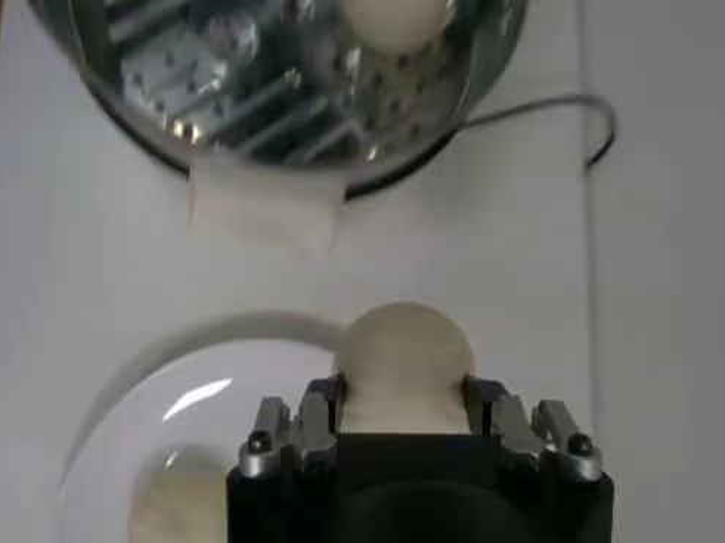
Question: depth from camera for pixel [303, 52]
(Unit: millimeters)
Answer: ~344 mm

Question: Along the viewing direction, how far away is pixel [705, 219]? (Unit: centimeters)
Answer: ~55.0 cm

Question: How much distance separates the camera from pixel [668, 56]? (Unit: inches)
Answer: ~22.6 in

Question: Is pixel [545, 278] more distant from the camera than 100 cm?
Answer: no

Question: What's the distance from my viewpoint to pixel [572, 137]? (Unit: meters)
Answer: ~0.536 m

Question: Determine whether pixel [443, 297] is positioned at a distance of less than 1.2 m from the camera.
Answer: yes

